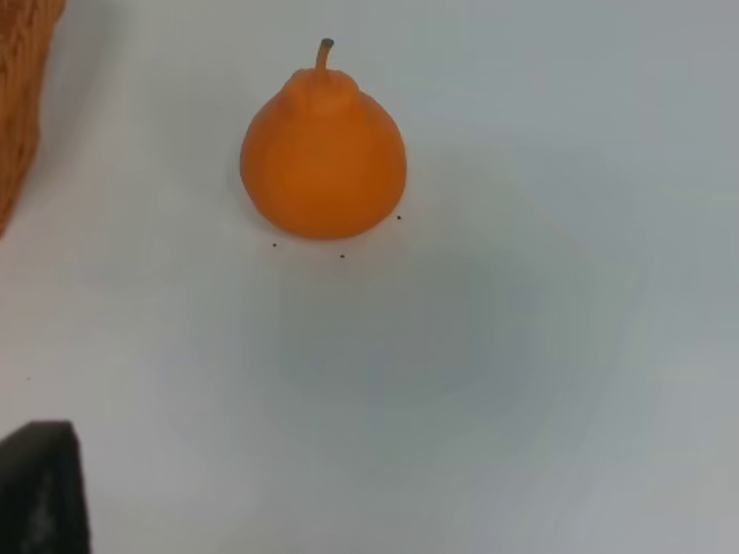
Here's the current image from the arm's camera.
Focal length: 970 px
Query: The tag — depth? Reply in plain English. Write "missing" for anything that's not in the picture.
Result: missing
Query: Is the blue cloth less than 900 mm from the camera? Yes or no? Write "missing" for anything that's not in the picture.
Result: missing
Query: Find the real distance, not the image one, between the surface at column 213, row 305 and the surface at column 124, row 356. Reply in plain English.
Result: Close to 47 mm.
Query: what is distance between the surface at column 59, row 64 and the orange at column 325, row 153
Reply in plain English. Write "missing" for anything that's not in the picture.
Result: It's about 225 mm.
